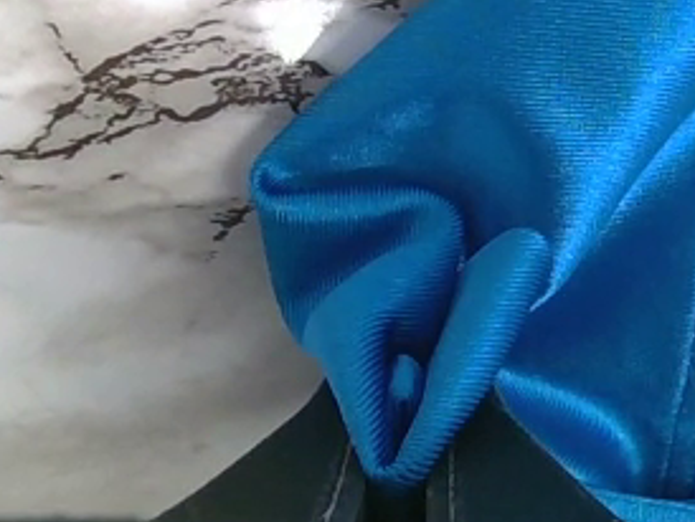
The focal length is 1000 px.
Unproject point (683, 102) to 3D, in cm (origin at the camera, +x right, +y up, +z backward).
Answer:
(4.8, 2.3, -13.7)

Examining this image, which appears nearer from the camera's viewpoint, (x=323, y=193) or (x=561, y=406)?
(x=323, y=193)

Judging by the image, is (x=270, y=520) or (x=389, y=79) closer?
(x=270, y=520)

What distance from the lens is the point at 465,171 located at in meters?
0.13

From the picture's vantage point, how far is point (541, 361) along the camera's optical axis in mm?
160

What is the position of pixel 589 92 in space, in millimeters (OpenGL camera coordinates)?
(32, 22, -129)

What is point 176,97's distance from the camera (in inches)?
4.88

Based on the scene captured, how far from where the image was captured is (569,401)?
164 mm

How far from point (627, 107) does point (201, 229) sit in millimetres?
59

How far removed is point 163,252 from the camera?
135 mm

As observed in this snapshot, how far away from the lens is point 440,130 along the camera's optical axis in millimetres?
130

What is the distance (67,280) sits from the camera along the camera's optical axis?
0.13 metres

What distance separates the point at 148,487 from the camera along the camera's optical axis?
0.15m

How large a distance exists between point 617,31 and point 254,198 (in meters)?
0.05

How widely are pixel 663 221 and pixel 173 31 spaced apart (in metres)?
0.08

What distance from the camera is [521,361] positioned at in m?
0.16

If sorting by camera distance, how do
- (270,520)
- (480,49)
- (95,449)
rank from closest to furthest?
(270,520) → (480,49) → (95,449)

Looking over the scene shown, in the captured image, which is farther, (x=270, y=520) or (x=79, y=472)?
(x=79, y=472)

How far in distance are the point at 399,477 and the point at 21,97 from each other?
0.06 metres

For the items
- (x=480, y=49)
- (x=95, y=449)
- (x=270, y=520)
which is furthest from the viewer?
(x=95, y=449)

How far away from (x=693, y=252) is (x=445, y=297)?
0.166ft

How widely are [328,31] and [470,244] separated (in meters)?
0.04

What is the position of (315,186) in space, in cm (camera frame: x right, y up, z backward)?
(-0.4, 1.0, -13.1)
